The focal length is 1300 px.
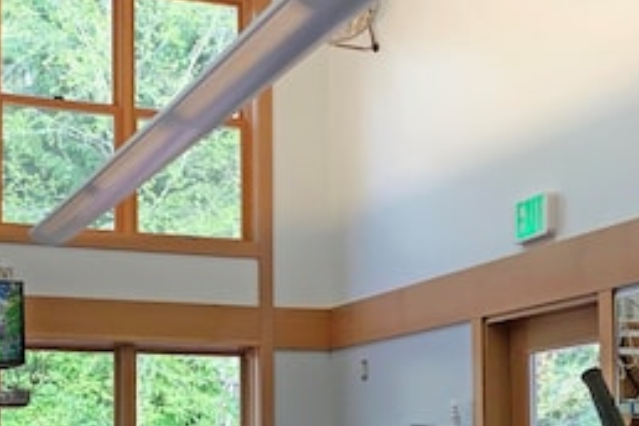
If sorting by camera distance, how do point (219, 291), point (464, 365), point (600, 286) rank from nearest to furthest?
point (600, 286)
point (464, 365)
point (219, 291)

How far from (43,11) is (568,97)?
3740 millimetres

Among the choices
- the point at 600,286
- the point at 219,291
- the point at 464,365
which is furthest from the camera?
the point at 219,291

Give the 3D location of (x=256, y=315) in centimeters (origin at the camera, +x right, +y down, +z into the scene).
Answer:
(-42, 68, 857)

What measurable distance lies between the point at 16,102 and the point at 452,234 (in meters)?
2.94

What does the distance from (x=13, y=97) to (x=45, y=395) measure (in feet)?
6.25

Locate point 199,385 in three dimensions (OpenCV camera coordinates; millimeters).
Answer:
(-799, 1145, 8541)

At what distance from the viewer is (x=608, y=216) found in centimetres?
606

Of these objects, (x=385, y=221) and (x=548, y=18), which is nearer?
(x=548, y=18)

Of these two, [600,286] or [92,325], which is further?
[92,325]

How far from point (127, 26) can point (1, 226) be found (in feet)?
5.38

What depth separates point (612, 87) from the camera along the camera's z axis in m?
6.10

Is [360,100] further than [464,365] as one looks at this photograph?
Yes

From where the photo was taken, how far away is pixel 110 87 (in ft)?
28.2

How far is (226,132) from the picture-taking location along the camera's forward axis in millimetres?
8921

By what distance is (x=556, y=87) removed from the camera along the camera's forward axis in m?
6.49

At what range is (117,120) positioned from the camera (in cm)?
851

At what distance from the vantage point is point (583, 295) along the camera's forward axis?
6.17 metres

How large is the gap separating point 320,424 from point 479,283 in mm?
2123

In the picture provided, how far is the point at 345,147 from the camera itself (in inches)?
345

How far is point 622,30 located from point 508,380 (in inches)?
77.0

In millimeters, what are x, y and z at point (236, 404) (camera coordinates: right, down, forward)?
(-557, 1290, 8631)

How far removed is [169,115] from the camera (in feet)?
17.6
